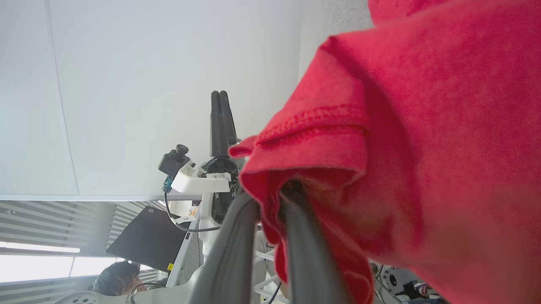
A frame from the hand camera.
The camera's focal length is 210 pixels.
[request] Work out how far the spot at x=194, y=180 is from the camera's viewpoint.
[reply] approx. 26.6 centimetres
